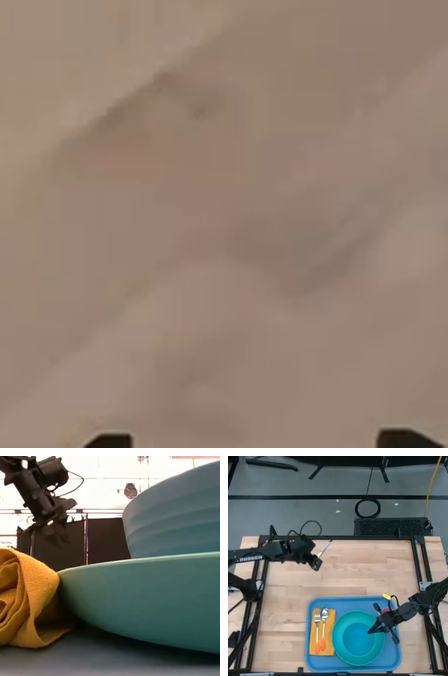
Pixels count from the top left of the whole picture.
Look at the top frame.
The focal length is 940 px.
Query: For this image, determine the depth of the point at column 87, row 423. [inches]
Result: 9.4 inches
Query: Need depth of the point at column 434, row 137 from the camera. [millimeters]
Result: 296 millimeters
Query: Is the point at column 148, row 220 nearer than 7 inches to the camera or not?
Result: no
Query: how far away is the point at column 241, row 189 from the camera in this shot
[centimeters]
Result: 27.4 centimeters
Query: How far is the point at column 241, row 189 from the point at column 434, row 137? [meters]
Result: 0.066 meters
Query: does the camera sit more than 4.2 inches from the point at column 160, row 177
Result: yes
